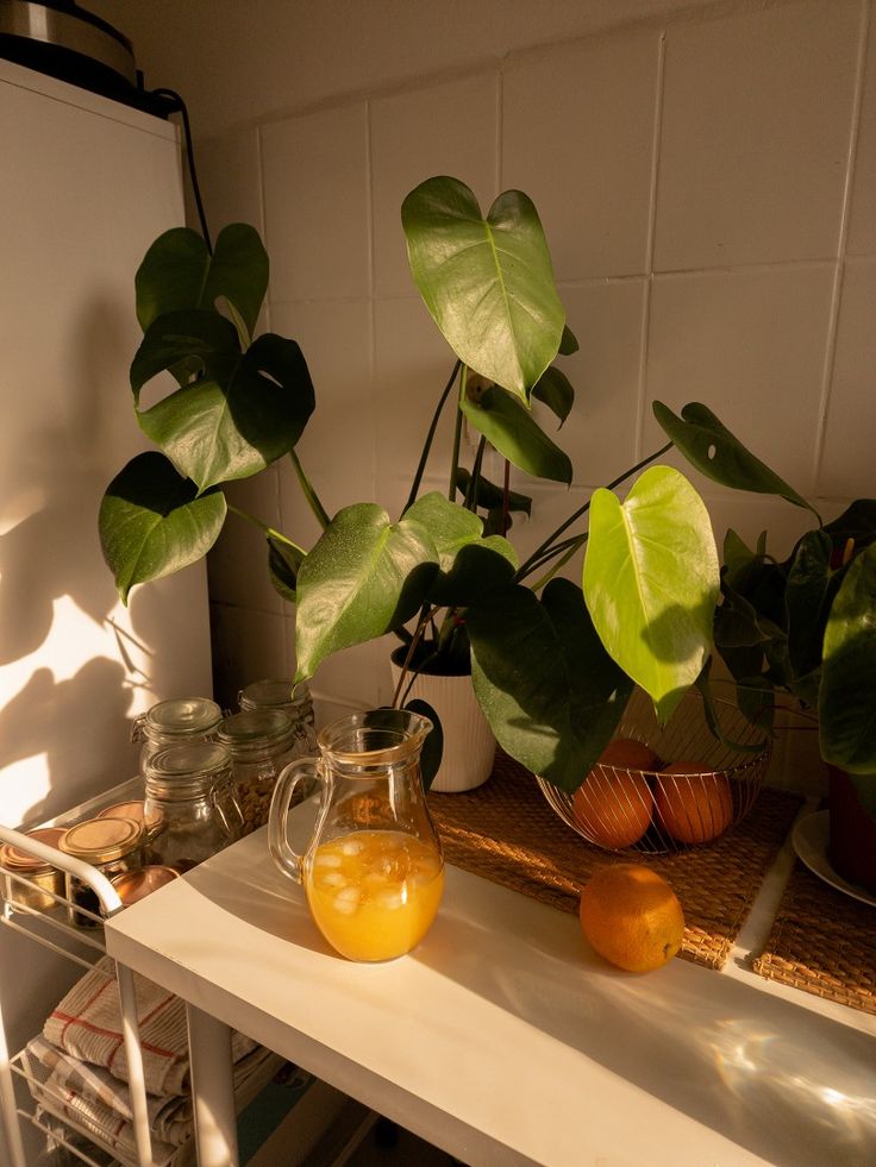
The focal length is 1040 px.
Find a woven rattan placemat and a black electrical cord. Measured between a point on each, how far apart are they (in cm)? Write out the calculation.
Woven rattan placemat: pixel (568, 861), depth ~ 87.8 cm
Black electrical cord: pixel (188, 156), depth ~ 124.7 cm
Gap across the image ~ 85.4 cm
Depth gap = 124.7 - 87.8 = 36.9 cm
Straight-line distance = sqrt(gap across the image**2 + depth gap**2) = sqrt(85.4**2 + 36.9**2) = 93.0 cm
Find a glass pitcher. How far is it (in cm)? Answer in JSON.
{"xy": [365, 835], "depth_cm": 78.7}
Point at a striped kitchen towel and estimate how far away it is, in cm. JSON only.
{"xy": [105, 1035], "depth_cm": 94.2}
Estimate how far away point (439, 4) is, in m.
1.05
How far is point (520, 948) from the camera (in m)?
0.77
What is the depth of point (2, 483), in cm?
100.3
